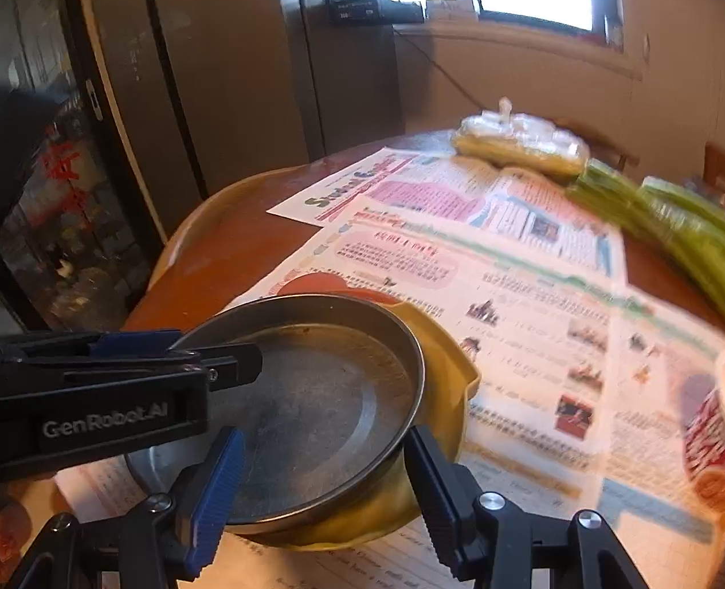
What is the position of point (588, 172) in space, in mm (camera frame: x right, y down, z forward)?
(304, -174, 383)

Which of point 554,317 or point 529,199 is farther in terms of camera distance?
point 529,199

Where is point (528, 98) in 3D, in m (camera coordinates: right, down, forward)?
(0.610, -0.727, 1.033)

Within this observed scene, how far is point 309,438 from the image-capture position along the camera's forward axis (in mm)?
140

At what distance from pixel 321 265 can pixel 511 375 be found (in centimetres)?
17.4

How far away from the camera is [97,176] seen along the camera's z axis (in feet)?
3.859

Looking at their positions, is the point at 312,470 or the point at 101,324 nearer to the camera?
the point at 312,470

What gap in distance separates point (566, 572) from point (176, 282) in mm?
343

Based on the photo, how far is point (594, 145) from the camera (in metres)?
0.965

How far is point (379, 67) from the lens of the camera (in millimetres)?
1032

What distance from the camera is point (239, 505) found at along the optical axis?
0.114m

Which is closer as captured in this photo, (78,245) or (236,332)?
(236,332)

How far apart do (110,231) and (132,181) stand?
0.266 metres

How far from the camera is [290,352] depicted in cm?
18.2

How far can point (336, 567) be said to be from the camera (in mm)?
121

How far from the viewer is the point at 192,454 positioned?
131 millimetres

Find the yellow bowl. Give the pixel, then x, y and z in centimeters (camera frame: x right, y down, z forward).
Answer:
(445, 400), at (3.7, 4.6, 14.8)

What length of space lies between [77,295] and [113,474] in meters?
1.254
